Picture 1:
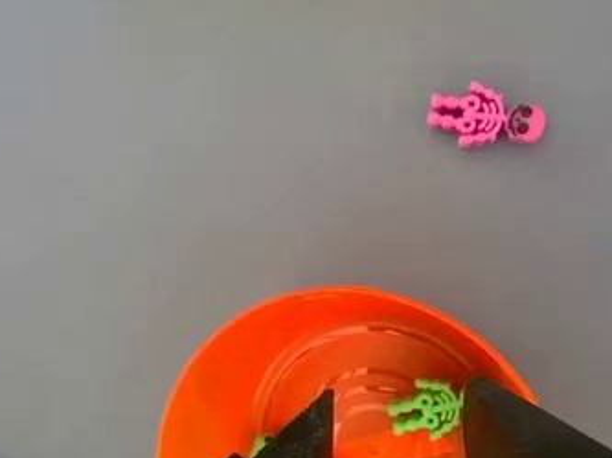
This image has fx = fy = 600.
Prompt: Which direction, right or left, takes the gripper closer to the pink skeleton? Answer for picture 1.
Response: Right

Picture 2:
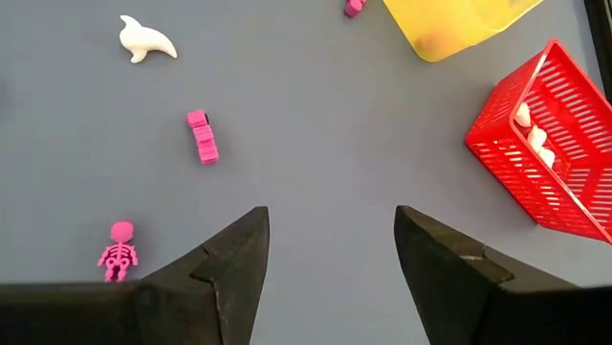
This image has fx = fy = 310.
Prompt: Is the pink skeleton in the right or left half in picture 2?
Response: Left

